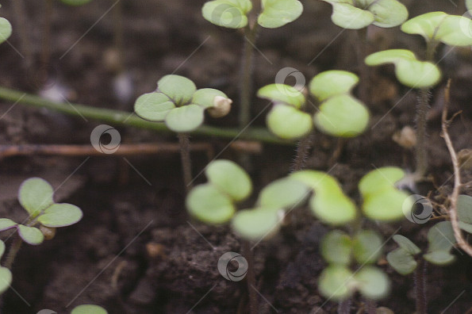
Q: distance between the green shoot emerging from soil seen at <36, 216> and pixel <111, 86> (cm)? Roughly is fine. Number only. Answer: 6
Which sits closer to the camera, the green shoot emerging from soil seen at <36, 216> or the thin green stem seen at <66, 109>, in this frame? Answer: green shoot emerging from soil
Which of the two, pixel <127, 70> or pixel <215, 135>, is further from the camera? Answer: pixel <127, 70>
